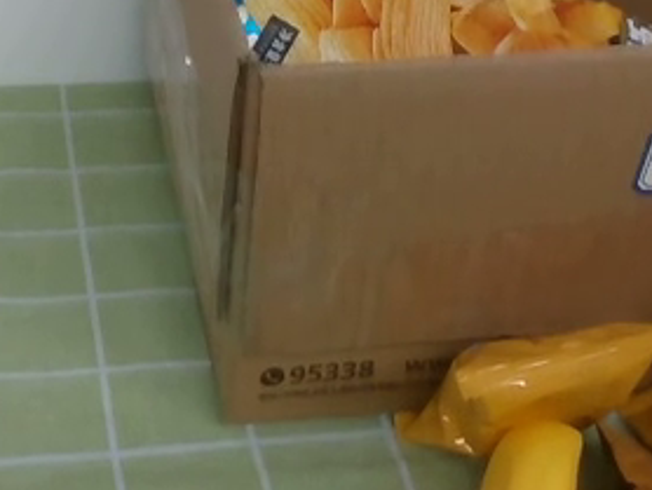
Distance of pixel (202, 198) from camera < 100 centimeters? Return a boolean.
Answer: True
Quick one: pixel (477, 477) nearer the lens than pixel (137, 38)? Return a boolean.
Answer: True
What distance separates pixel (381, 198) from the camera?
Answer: 43.3 centimeters.
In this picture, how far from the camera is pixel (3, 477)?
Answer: 46.8 centimeters.
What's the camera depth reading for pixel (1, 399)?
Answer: 49.6 centimeters.
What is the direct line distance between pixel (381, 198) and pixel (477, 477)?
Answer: 11.7 centimeters.
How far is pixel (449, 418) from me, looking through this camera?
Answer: 48.1 centimeters.
